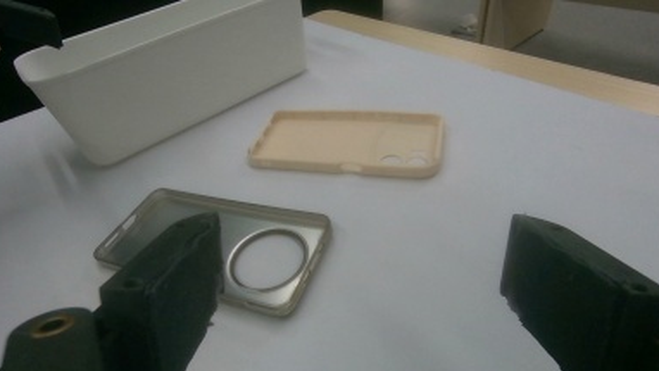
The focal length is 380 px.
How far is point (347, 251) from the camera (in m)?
0.256
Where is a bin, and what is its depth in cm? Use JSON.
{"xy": [171, 73], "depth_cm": 35.3}
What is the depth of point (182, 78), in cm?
36.2
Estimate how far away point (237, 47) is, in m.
0.382
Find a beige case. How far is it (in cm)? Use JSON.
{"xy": [349, 144], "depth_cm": 34.0}
